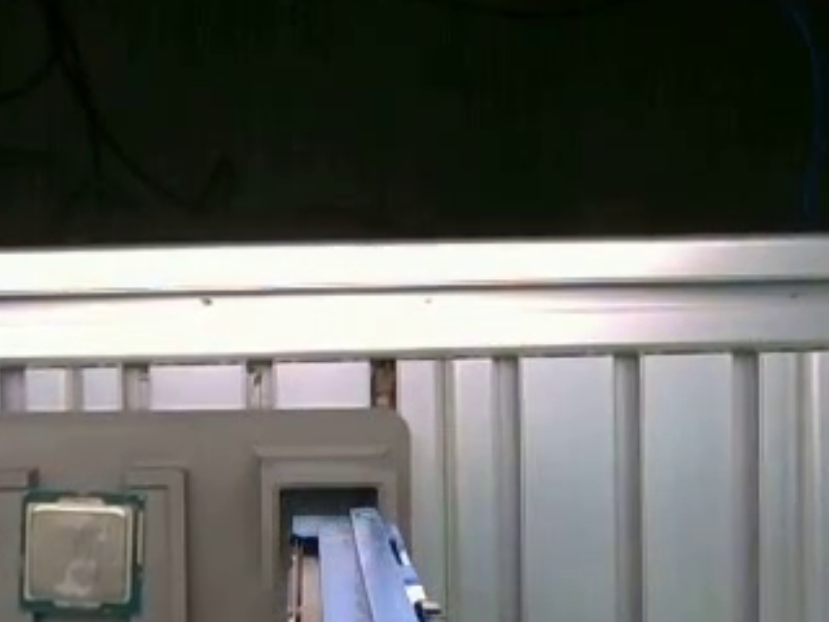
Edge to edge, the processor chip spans 0.04 meters.
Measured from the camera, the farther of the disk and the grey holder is the grey holder.
